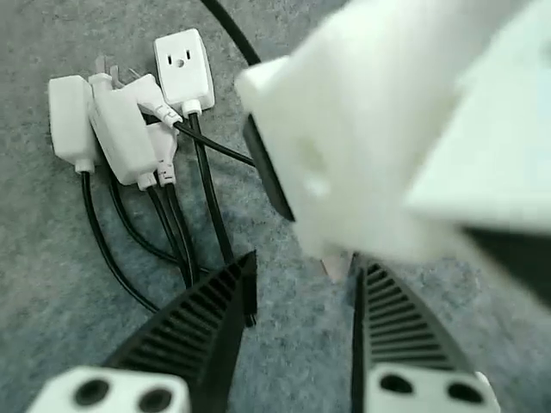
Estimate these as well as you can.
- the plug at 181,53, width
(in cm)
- roughly 3 cm
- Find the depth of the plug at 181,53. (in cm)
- roughly 24 cm
